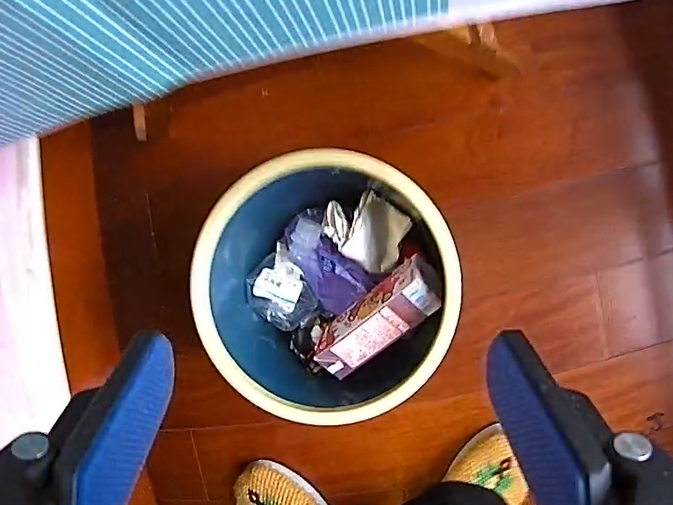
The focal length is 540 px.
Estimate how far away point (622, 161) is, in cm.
63.7
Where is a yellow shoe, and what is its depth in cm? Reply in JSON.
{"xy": [485, 464], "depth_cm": 58.6}
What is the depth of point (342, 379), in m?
0.515
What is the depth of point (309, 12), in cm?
16.5
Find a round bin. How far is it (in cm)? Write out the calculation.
Location: (251, 352)
Edge pixels: (325, 149), (325, 424)
Size in pixels = 424 - 149 = 275 px
Actual size ≈ 24.0 cm
Depth = focal length × actual size / size in pixels = 540 × 24.0 / 275 = 47.1 cm
